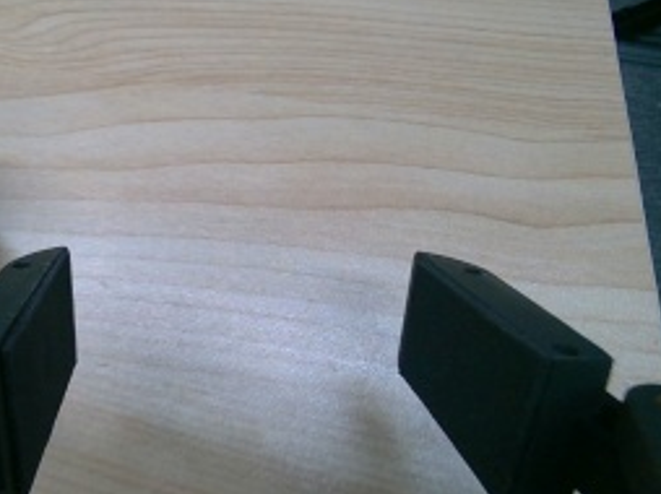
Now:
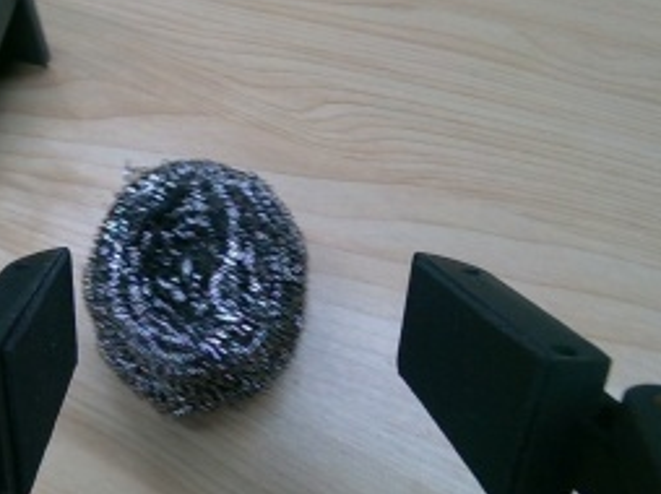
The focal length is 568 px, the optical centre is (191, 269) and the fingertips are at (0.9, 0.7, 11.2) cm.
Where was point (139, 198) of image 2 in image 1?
out of view
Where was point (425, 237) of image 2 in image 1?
[150, 137]
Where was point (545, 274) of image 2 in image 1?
[284, 149]
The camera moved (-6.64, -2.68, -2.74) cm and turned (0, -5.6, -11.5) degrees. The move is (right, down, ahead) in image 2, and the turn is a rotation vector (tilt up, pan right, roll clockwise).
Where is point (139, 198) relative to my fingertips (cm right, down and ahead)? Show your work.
Same point in image 1: out of view, so can't triangulate
Depth by eye ≈ 14.4 cm
Right of the camera = (x - centre x) · depth / focal length = (139 - 191) · 14.4 / 568 = -1.3 cm
Down from the camera = (y - centre y) · depth / focal length = (198 - 269) · 14.4 / 568 = -1.8 cm
From the fingertips = (right, down, depth) - fingertips = (-1.3, -1.8, 14.4) - (0.9, 0.7, 11.2) = (-2.2, -2.5, 3.2) cm
Between the fingers? no
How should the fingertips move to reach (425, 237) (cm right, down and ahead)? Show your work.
Same point in image 1: (150, 137)
Lens distortion: small
Without the rotation = (150, 137) rotated by (0, 5.6, 11.5) degrees = (232, 137)
Shift in x = 232 - 425 = -193 px
Pixels from centre = 232 - 191 = 41 px
Depth = (focal length · move right - pixels from centre · move ahead) / shift = (568 · (-6.64) - 41 · (-2.74)) / (-193) = (-3771.52 - (-112.34)) / (-193) = -3659.18 / (-193) = 19.0 cm
Right of the camera = (x - centre x) · depth / focal length = (425 - 191) · 19.0 / 568 = 7.8 cm
Down from the camera = (y - centre y) · depth / focal length = (237 - 269) · 19.0 / 568 = -1.1 cm
From the fingertips = (right, down, depth) - fingertips = (7.8, -1.1, 19.0) - (0.9, 0.7, 11.2) = (6.9, -1.8, 7.8) cm
Between the fingers? no
